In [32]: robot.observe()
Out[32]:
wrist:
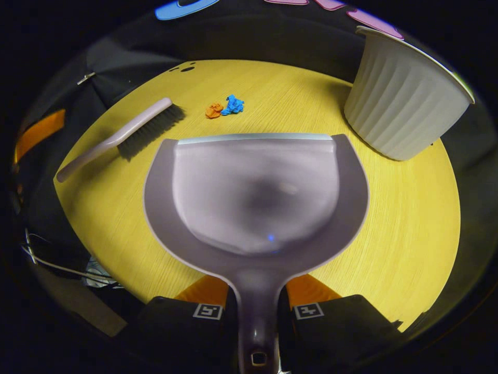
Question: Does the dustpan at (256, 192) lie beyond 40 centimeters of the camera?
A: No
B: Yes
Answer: A

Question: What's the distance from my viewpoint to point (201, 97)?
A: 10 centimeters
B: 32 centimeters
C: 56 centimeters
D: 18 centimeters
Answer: B

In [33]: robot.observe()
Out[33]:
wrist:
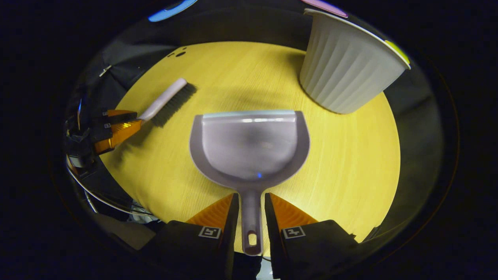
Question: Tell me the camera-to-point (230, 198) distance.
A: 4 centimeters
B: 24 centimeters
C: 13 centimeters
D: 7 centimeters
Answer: C

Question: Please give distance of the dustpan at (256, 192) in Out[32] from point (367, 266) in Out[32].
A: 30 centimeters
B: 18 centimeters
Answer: B

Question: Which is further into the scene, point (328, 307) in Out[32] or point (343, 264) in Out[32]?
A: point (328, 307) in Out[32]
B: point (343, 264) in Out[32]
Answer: B

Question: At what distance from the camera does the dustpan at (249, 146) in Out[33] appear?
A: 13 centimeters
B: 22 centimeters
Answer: B

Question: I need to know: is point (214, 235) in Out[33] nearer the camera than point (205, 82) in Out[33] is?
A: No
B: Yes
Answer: B

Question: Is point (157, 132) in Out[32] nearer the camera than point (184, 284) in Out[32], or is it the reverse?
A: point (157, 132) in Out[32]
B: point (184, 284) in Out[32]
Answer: B

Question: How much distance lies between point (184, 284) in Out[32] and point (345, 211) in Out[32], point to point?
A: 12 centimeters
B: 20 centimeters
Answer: B

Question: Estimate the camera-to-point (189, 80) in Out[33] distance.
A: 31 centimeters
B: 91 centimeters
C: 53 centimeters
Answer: A

